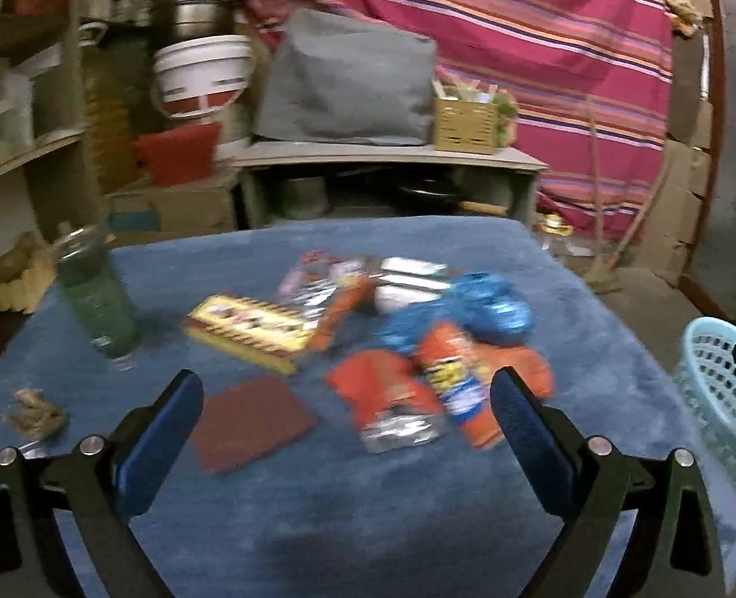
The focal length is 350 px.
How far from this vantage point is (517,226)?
20.99 inches

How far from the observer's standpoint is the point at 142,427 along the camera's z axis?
70mm

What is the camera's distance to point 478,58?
3.107 feet

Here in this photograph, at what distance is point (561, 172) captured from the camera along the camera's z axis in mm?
1212

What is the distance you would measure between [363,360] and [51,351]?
347mm

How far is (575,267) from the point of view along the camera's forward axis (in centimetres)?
134.7

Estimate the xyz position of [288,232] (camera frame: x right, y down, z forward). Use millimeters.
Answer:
(-109, -91, 468)

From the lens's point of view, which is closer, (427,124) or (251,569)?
(251,569)

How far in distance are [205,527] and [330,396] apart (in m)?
0.139

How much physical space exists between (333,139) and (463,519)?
0.886 meters

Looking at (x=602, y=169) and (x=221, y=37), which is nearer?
(x=221, y=37)

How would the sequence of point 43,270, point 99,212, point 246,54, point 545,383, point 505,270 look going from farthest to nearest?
point 246,54 → point 99,212 → point 43,270 → point 505,270 → point 545,383

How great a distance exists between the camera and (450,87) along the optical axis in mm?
765

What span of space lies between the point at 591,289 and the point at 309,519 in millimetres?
1468

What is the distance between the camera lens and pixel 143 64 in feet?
2.396

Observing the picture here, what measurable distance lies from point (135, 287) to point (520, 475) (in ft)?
1.465

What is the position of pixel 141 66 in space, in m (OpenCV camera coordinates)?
(-0.687, -0.704, 0.734)

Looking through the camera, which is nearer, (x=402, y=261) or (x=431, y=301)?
(x=431, y=301)

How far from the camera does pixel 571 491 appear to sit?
0.061m

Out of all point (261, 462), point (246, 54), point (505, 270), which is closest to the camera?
point (261, 462)

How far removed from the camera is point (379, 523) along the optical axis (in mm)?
182

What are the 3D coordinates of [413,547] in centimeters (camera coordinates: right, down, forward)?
(2.9, 14.6, 16.8)

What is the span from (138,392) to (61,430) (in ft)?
0.291
